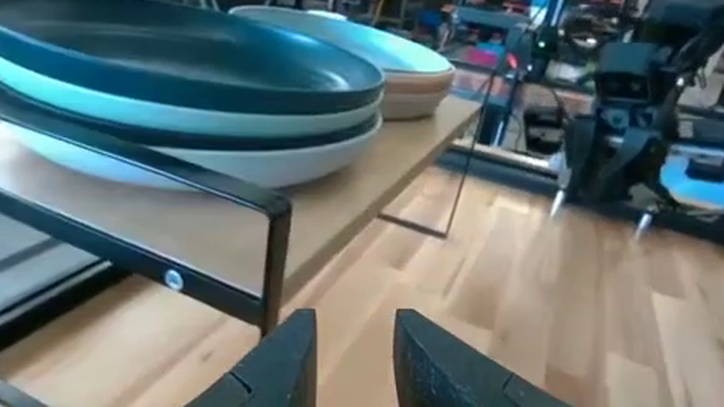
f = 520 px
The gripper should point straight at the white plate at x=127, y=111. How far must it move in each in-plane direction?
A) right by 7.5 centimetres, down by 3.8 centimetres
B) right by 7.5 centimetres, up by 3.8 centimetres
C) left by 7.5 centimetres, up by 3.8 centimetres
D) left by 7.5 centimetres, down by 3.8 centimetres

C

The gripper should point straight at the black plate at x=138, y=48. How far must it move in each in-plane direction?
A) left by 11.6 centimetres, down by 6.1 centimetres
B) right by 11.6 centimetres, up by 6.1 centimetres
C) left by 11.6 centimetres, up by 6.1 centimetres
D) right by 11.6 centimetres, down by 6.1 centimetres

C

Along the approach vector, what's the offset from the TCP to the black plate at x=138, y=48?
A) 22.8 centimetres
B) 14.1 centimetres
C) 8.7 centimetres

A

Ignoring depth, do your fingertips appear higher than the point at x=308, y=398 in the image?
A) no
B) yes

B

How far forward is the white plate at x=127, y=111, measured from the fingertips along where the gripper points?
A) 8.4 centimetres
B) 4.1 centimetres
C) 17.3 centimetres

A

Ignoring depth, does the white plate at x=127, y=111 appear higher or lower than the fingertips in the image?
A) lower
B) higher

B

